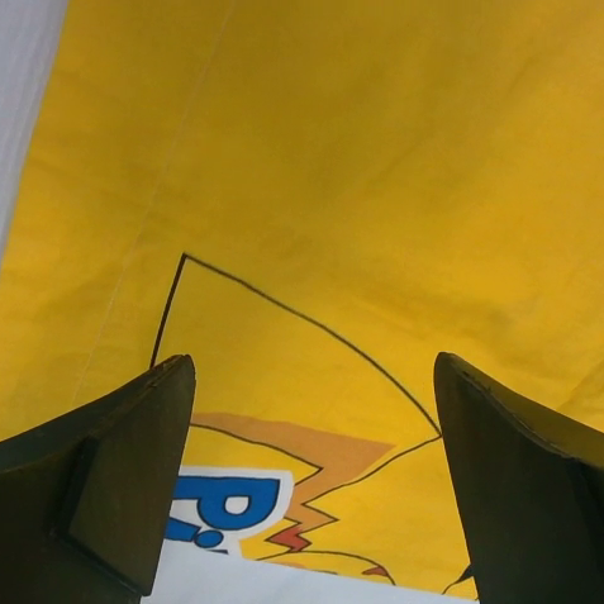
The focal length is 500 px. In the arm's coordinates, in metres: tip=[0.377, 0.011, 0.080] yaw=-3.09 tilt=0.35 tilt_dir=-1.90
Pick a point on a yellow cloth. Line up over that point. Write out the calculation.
Yellow cloth: pixel (464, 176)
Where the gripper would land: (294, 272)
Error right in the picture ≈ 0.064 m
Error up in the picture ≈ 0.038 m
Picture right, in the arm's axes = (cos(yaw), sin(yaw)) = (cos(-3.09), sin(-3.09)) = (-0.999, -0.052)
Picture up, in the arm's axes = (-sin(yaw), cos(yaw)) = (0.052, -0.999)
Move = error right × picture right + error up × picture up = 0.064 × (-0.999, -0.052) + 0.038 × (0.052, -0.999) = (-0.062, -0.041) m
New position = tip + move = (0.377, 0.011) + (-0.062, -0.041) = (0.315, -0.030) m
Length of the move = √((-0.062)² + (-0.041)²) = 0.074 m
Lined up before moving (within 0.02 m)? 0.074 ≥ 0.02, so no
